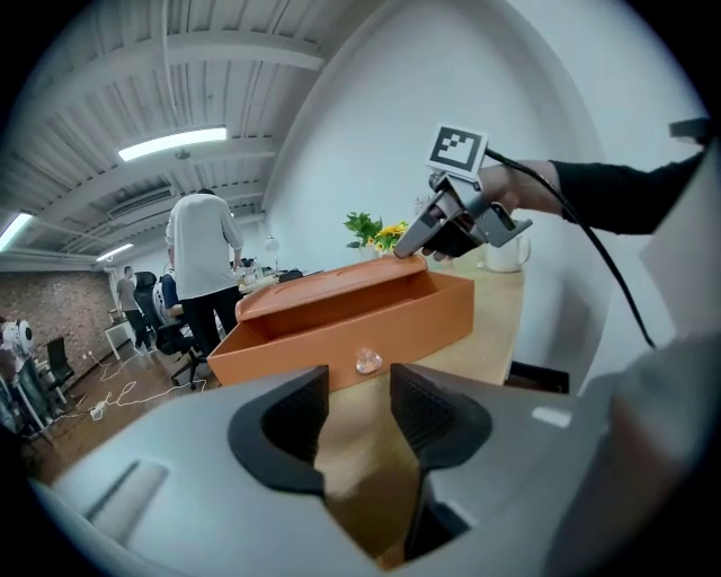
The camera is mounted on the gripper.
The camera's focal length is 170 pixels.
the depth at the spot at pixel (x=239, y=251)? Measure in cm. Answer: Approximately 119 cm.
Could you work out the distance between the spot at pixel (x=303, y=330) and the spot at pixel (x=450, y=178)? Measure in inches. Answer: It comes to 11 in.
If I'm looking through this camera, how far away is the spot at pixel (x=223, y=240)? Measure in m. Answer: The camera is 0.98 m from the spot at pixel (x=223, y=240).
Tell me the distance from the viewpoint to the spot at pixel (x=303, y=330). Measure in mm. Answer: The spot at pixel (x=303, y=330) sits about 248 mm away.
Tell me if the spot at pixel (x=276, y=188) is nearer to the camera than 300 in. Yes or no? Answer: yes
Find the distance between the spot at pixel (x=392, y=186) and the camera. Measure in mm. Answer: About 1120 mm.
